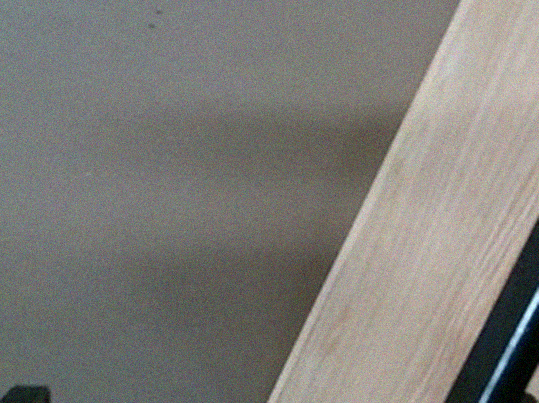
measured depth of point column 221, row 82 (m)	0.371
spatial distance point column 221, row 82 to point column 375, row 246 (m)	0.110
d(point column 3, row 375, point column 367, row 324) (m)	0.207
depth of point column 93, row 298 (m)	0.406
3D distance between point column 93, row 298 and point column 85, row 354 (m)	0.033
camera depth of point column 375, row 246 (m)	0.356
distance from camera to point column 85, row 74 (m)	0.365
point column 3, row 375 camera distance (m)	0.417
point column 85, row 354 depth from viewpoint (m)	0.417
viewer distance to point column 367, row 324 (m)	0.329
